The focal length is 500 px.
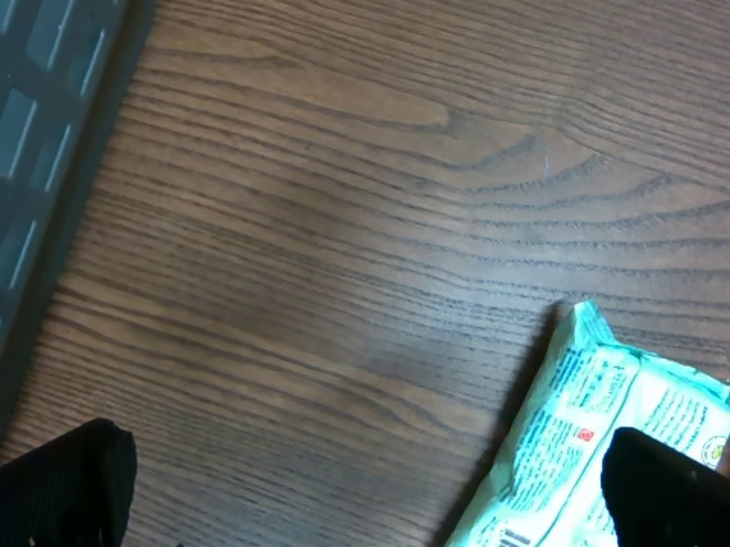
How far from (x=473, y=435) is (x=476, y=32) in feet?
0.587

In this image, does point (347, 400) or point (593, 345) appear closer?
point (593, 345)

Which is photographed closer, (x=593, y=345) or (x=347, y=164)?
(x=593, y=345)

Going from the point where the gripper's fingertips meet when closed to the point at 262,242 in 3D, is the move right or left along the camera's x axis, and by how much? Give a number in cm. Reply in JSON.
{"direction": "left", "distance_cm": 4.4}

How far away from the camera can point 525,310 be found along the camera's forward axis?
21.4 cm

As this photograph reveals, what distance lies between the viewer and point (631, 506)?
0.282 ft

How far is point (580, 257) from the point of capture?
21.5 centimetres

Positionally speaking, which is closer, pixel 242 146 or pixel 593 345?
pixel 593 345

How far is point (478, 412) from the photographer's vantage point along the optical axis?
0.211 meters

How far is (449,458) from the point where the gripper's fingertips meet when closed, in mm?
129

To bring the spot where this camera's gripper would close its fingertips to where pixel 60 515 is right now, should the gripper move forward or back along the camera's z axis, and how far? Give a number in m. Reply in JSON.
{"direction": "back", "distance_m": 0.018}

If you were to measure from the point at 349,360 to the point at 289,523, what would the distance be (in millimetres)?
74

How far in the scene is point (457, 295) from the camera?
21.5cm

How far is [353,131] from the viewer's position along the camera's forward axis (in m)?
0.220

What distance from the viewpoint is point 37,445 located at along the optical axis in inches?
8.40

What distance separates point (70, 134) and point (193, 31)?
81mm

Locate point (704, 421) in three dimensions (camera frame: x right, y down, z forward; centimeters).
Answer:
(12.5, 5.5, 18.0)

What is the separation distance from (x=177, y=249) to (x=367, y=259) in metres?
0.084

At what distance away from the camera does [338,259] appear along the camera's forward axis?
0.217 m

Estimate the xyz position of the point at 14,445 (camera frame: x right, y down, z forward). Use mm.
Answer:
(-154, 76, 214)

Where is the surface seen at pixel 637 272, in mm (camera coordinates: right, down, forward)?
(119, 0, 214)

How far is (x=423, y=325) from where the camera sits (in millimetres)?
214

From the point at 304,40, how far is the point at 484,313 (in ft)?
0.482

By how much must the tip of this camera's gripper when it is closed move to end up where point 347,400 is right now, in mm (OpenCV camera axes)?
(-6, 21, 118)

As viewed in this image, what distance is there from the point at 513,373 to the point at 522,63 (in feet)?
0.453
